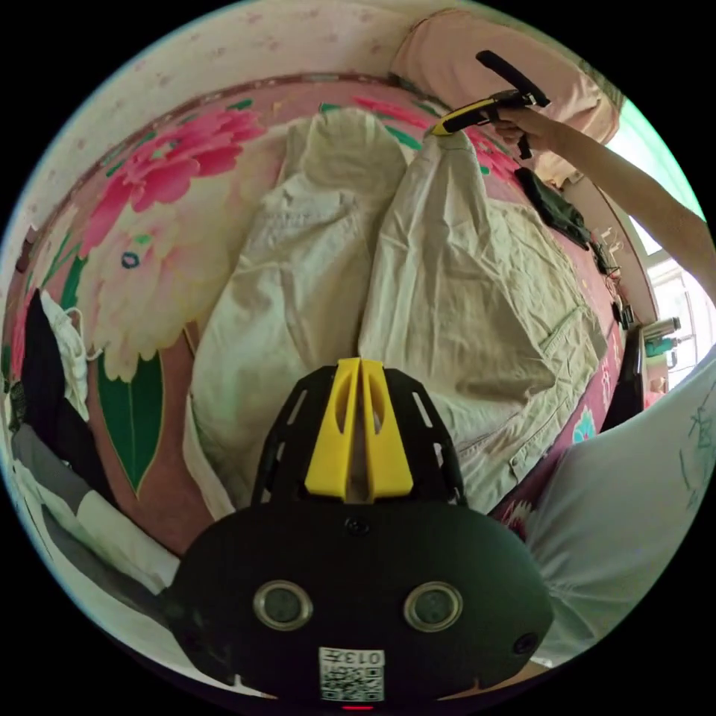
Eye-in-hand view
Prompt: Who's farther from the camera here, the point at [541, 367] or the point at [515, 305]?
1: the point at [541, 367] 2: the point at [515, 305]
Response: 2

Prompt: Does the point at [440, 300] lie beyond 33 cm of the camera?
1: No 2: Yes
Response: 1

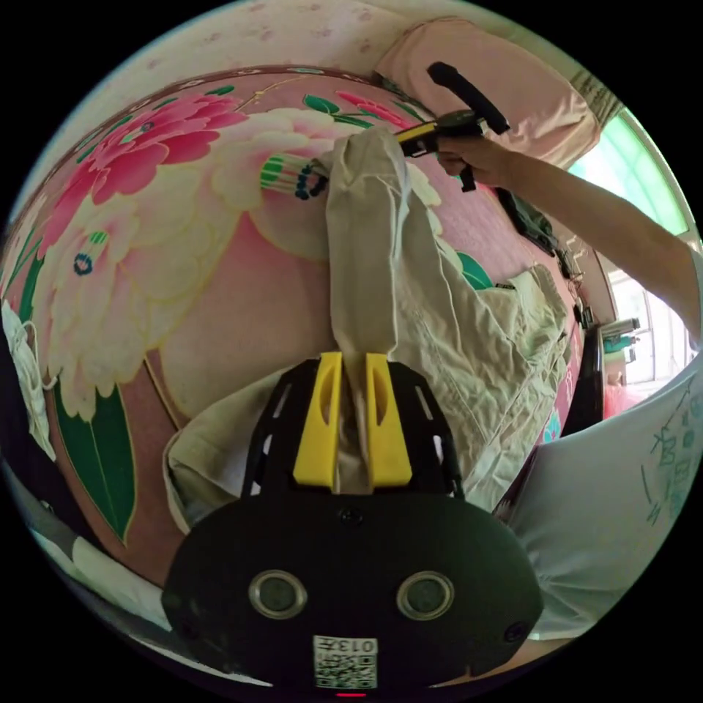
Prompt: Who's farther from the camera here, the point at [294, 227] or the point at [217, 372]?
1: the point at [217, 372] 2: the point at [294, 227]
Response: 2

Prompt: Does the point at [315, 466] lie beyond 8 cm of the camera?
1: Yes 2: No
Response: 2

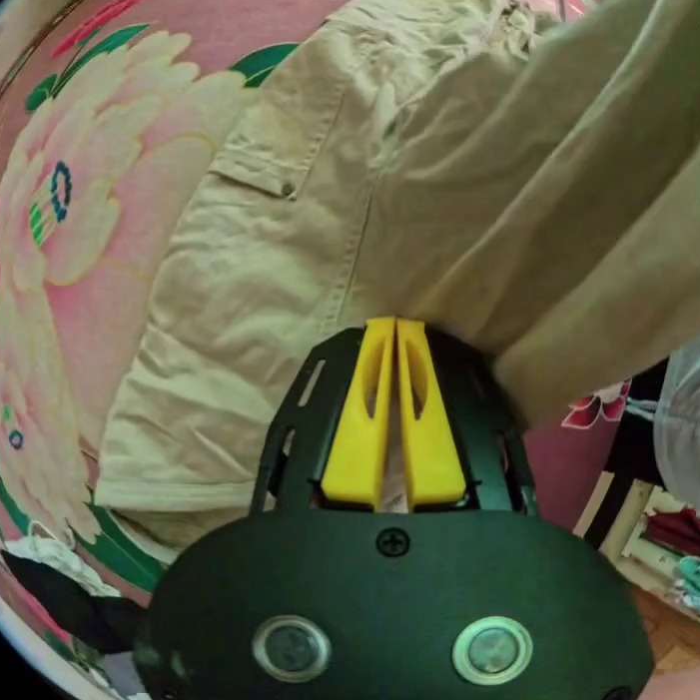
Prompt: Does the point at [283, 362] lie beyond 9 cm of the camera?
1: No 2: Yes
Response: 2

